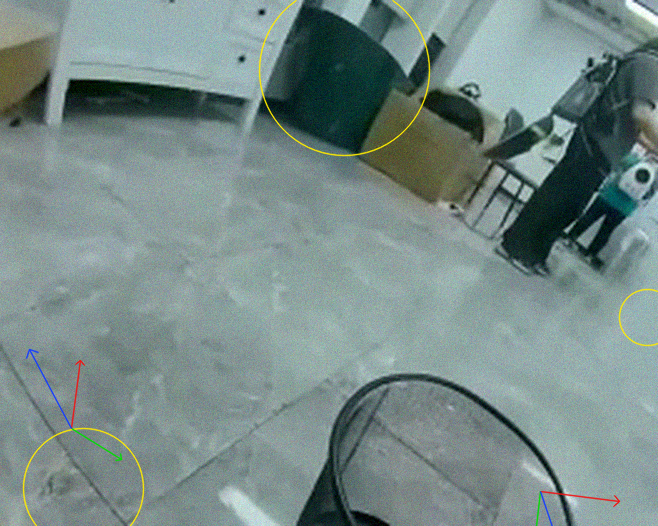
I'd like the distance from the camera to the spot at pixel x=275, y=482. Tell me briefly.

46.0 cm from the camera.

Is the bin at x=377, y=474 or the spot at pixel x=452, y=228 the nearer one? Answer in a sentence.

The bin at x=377, y=474 is nearer the lens.

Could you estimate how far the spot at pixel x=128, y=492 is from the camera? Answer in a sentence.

I'd estimate 39.0 cm.

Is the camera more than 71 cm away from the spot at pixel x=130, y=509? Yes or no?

No

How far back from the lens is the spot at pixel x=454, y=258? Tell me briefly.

Close to 159.8 cm.

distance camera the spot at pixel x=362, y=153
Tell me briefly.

Close to 242.8 cm.

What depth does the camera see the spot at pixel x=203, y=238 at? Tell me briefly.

Roughly 95.4 cm from the viewpoint.

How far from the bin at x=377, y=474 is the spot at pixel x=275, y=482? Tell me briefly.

Close to 15.8 cm.

